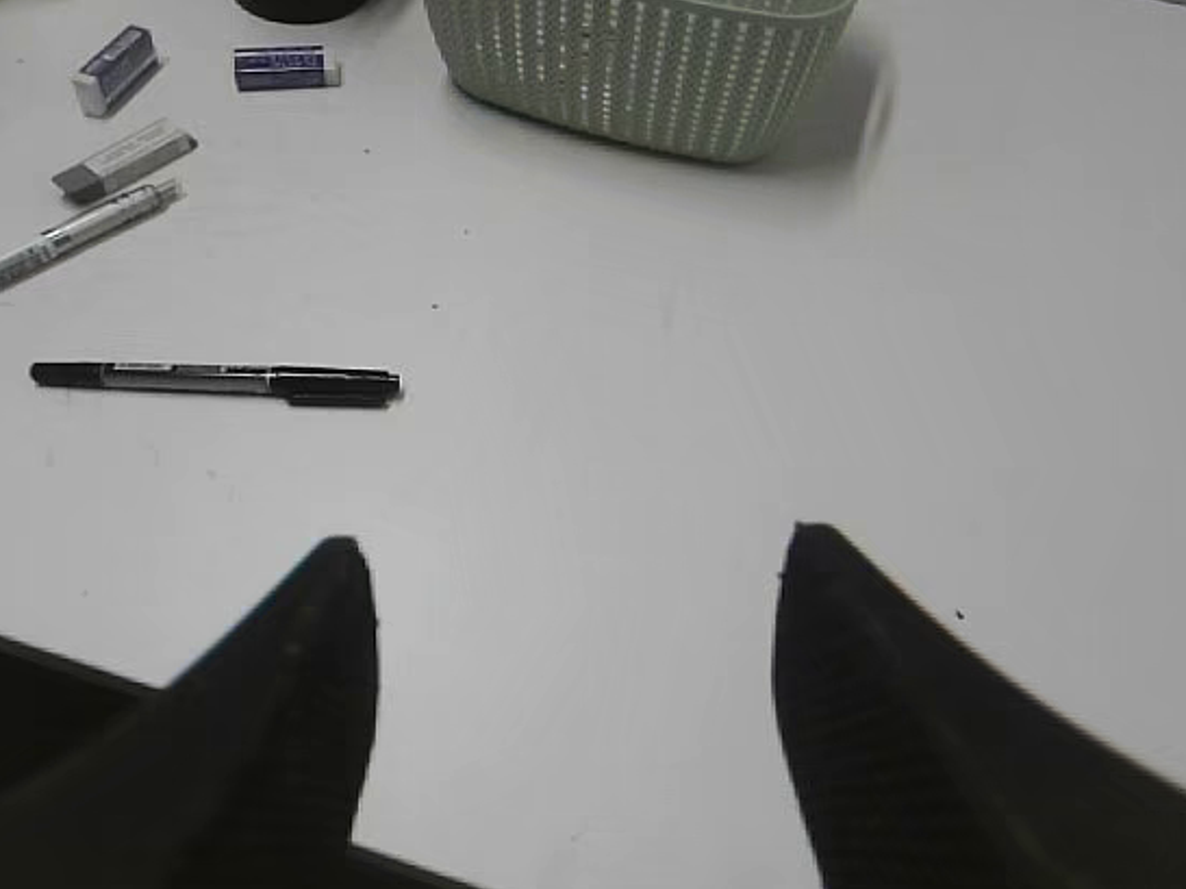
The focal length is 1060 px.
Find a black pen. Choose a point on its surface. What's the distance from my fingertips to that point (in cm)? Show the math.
Where the fingertips would meet: at (584, 616), depth ≈ 12.1 cm
Black pen: at (307, 387), depth ≈ 40.7 cm
Ahead = object depth - fingertip depth = 40.7 - 12.1 = 28.6 cm
Right of the fingertips ≈ -10.9 cm
Down from the fingertips ≈ -2.7 cm
Total distance = sqrt(ahead^2 + right^2 + down^2) = sqrt(28.6^2 + (-10.9)^2 + (-2.7)^2) = 30.7 cm
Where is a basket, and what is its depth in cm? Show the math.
Location: (672, 31)
Opposite edges: (437, 36), (837, 36)
Span in pixels = 837 - 437 = 400 px
Physical span ≈ 18.2 cm
Depth = focal length * physical span / span in pixels = 1060 * 18.2 / 400 = 48.2 cm
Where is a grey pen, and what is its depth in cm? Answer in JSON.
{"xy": [133, 205], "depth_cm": 45.7}
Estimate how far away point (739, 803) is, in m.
0.33
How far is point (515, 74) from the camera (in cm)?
49.6
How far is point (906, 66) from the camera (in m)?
0.57
